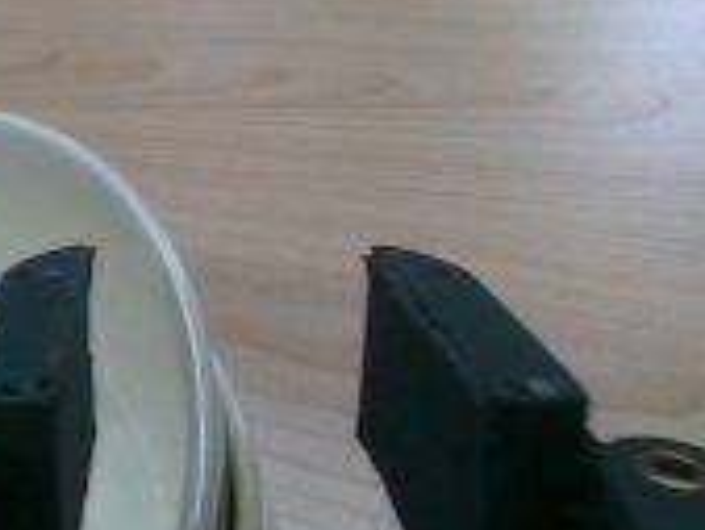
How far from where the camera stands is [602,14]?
324mm

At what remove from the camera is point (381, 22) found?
33.0 cm

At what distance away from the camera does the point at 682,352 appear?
0.796ft

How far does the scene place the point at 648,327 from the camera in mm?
247

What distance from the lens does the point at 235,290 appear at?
0.849ft

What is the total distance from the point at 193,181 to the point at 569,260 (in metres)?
0.113

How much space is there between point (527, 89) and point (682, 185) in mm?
56

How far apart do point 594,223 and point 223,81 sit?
0.131m

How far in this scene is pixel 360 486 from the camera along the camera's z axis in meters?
0.222

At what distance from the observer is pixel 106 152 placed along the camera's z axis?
0.297m

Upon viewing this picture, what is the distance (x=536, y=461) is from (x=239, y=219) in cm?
20.5

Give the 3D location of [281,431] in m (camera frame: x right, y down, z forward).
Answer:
(-0.019, 0.042, 0.230)

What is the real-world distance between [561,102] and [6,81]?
0.638 ft

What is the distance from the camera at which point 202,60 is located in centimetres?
32.3

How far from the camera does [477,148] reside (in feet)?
0.948

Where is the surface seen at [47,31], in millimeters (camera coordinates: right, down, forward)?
(-119, -92, 341)

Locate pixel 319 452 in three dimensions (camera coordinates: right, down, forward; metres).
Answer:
(-0.009, 0.046, 0.227)
